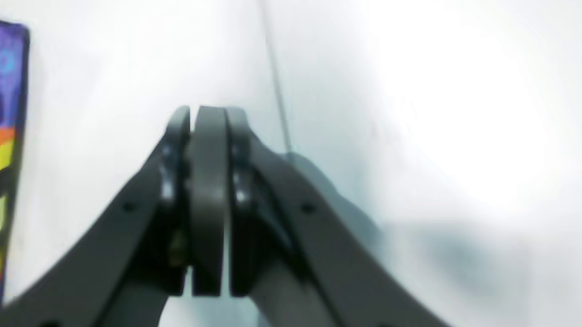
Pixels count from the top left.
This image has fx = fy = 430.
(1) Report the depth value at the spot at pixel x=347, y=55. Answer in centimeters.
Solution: The spot at pixel x=347, y=55 has a depth from the camera of 15.5 cm.
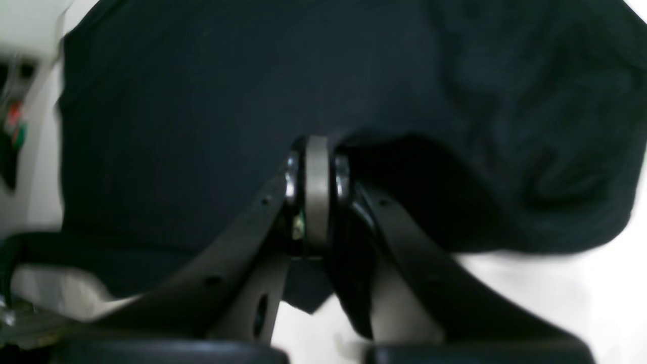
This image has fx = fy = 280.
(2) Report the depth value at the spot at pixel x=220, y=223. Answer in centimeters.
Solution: The spot at pixel x=220, y=223 has a depth from the camera of 25.4 cm.
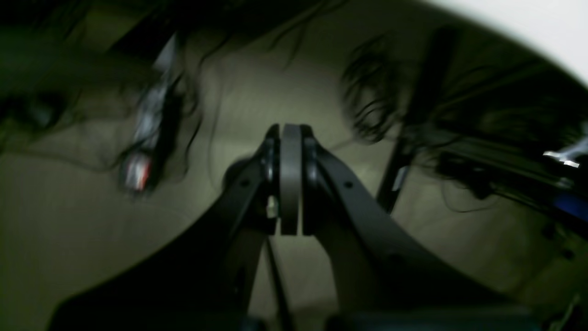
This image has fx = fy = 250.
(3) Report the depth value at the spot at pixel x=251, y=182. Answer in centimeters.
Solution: The spot at pixel x=251, y=182 has a depth from the camera of 8.3 cm.
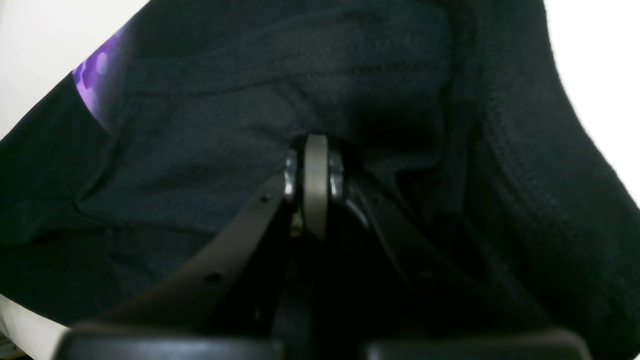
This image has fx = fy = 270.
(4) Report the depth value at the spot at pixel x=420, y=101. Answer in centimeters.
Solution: The spot at pixel x=420, y=101 has a depth from the camera of 9.8 cm.
